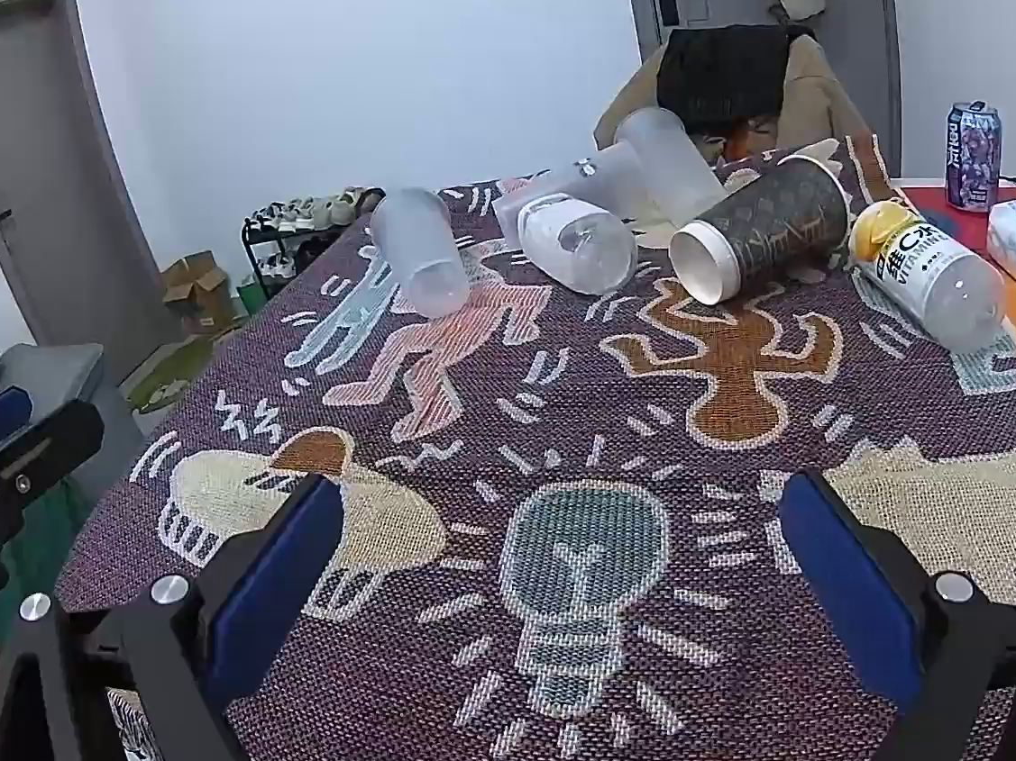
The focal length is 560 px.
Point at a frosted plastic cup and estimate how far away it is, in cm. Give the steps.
Pixel: (419, 251)
Endpoints: (391, 270), (453, 233)
Size in pixels = √((453 − 391)² + (270 − 233)²) = 72 px
Actual size ≈ 6.6 cm
Distance from the camera = focal length × actual size / size in pixels = 560 × 6.6 / 72 = 51.3 cm
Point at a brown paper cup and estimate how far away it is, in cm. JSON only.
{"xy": [766, 229], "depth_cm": 38.0}
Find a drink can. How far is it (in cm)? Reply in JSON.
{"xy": [974, 157], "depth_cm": 43.7}
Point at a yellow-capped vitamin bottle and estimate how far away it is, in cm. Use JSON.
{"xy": [929, 269], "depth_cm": 29.5}
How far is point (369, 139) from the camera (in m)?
1.954
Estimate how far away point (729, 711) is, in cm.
16.1
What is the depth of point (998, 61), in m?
0.895
